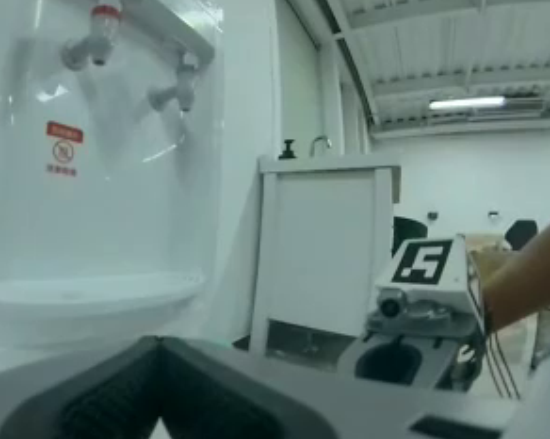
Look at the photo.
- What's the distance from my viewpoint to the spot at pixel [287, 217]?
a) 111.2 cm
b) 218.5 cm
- a) 111.2 cm
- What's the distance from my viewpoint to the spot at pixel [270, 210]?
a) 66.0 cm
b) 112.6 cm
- b) 112.6 cm
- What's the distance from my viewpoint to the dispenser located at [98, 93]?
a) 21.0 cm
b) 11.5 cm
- a) 21.0 cm
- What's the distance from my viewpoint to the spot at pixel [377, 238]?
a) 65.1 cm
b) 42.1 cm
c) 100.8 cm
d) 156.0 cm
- c) 100.8 cm
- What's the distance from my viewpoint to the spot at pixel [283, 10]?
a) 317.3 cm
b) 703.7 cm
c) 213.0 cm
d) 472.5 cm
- c) 213.0 cm
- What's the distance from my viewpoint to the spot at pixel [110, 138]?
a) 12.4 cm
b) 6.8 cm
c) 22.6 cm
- c) 22.6 cm
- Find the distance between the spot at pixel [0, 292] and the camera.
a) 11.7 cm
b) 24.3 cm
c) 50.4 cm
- a) 11.7 cm
